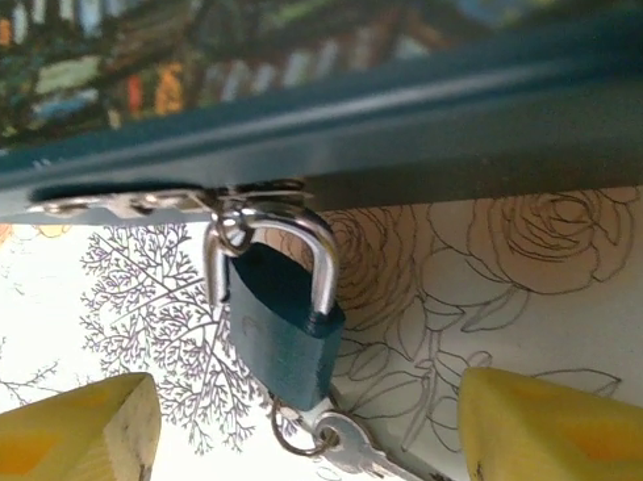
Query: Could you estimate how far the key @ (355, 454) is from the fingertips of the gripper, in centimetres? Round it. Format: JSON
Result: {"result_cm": 2}
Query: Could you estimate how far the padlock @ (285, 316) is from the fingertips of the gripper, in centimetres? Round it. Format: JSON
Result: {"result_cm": 2}
